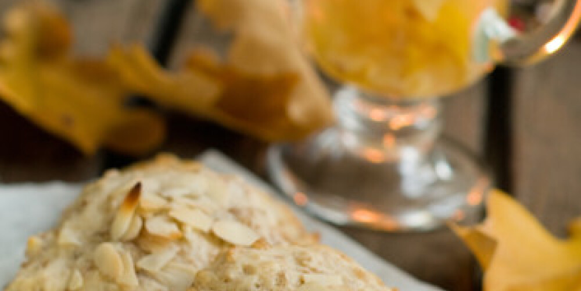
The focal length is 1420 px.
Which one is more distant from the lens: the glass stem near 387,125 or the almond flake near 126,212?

glass stem

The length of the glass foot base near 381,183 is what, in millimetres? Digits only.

68

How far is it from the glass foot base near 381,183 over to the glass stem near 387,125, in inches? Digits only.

0.8

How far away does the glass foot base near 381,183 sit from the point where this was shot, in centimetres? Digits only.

45.0

